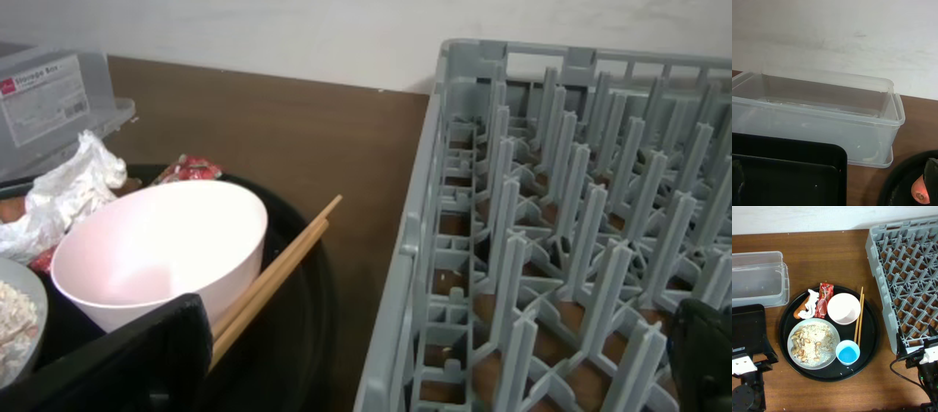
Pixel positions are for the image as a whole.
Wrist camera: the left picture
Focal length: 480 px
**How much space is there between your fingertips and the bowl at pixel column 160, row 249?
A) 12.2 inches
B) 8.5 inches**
A

